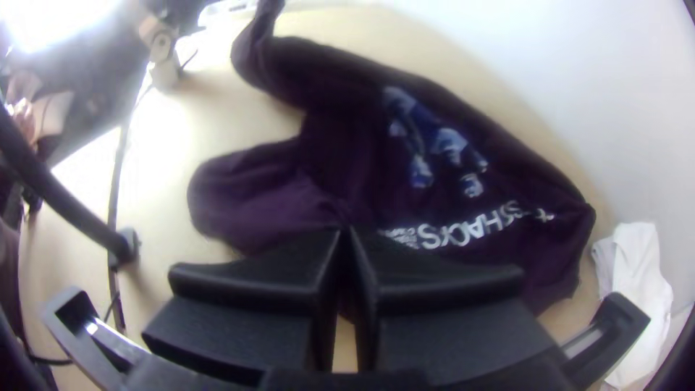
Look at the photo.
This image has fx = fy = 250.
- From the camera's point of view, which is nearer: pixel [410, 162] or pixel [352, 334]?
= pixel [352, 334]
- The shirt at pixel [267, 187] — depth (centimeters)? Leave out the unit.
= 21.6
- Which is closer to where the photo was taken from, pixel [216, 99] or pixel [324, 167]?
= pixel [324, 167]
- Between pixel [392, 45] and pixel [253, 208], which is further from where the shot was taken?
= pixel [392, 45]
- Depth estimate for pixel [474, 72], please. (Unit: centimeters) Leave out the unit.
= 48.7
